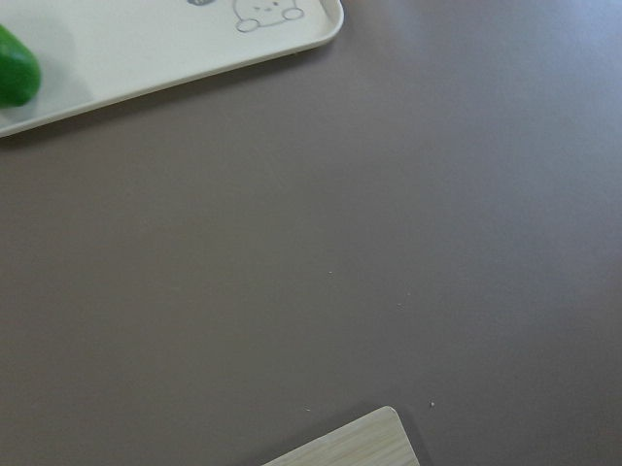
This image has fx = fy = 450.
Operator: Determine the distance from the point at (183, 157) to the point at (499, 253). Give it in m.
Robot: 0.25
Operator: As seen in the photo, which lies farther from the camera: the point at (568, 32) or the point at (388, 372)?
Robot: point at (568, 32)
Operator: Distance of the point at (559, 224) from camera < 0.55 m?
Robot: Yes
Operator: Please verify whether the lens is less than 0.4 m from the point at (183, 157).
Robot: Yes
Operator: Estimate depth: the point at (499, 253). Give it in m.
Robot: 0.35
